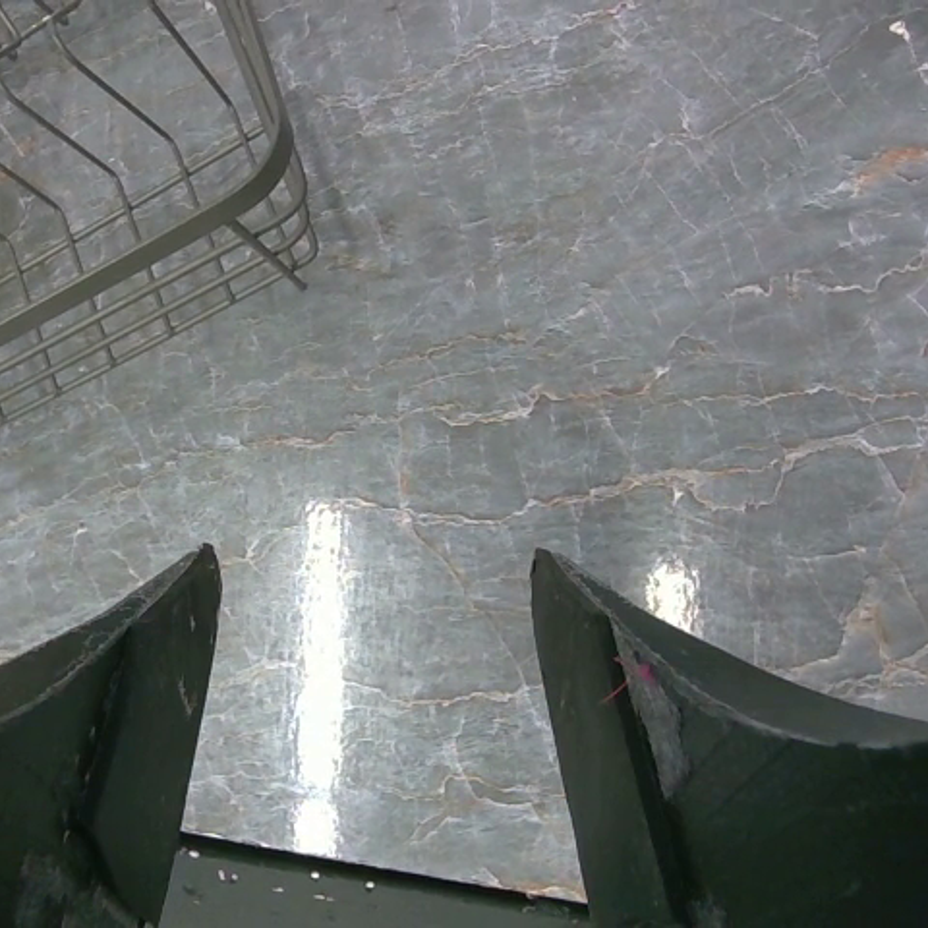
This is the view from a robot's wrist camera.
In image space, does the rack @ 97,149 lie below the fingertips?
no

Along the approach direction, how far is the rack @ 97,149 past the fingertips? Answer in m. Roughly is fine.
0.27 meters

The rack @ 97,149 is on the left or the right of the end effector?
left

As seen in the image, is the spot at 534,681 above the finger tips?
no

